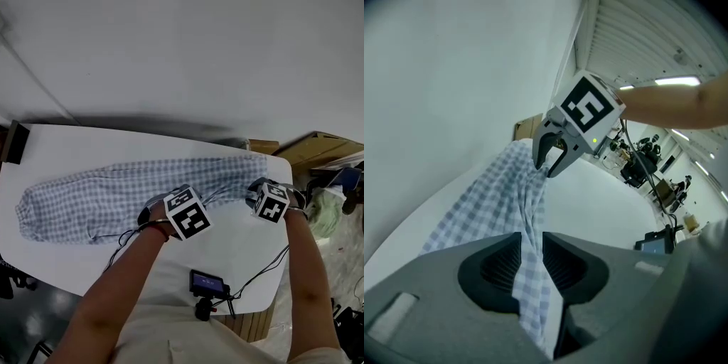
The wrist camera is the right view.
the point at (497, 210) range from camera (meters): 0.175
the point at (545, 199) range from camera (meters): 0.223
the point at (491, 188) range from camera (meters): 0.203
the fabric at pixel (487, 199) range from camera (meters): 0.183
